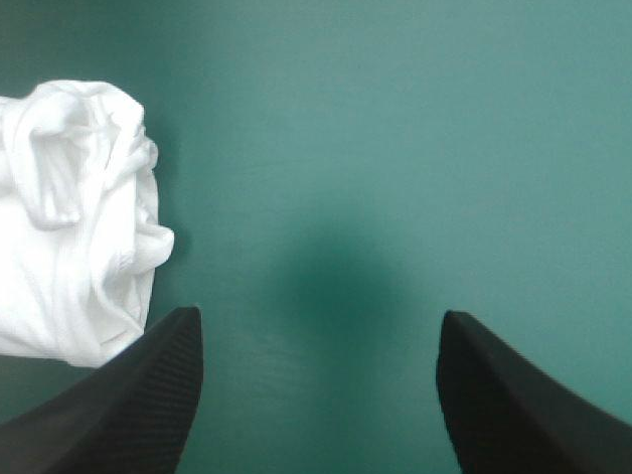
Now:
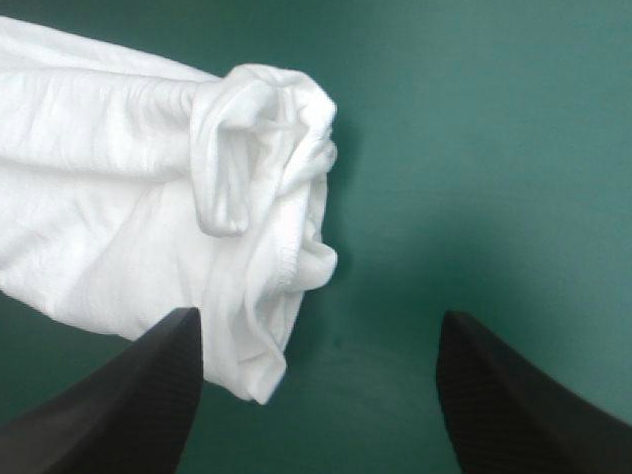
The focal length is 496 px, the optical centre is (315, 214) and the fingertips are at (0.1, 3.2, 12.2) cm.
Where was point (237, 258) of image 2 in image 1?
[77, 248]
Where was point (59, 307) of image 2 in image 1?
out of view
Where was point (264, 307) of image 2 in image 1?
[113, 288]
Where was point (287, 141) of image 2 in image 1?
[103, 142]
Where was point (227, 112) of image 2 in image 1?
[36, 121]
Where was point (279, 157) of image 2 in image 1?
[98, 157]
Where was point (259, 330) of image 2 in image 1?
[114, 310]
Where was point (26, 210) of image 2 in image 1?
out of view
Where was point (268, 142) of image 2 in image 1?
[84, 145]
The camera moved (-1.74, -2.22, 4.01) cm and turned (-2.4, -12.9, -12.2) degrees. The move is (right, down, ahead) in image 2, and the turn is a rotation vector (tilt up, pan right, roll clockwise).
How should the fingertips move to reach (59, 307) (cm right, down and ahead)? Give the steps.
Match in image 1: out of view, so can't triangulate
Depth ≈ 23.3 cm
Right of the camera ≈ -11.8 cm
Down from the camera ≈ 4.3 cm
Offset = (right, down, depth) - fingertips = (-11.8, 4.3, 23.3) - (0.1, 3.2, 12.2) = (-11.9, 1.1, 11.1) cm
Between the fingers? no
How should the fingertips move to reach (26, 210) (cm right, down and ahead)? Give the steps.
Match in image 1: out of view, so can't triangulate
Depth ≈ 24.0 cm
Right of the camera ≈ -13.8 cm
Down from the camera ≈ -0.2 cm
Offset = (right, down, depth) - fingertips = (-13.8, -0.2, 24.0) - (0.1, 3.2, 12.2) = (-13.9, -3.4, 11.8) cm
Between the fingers? no
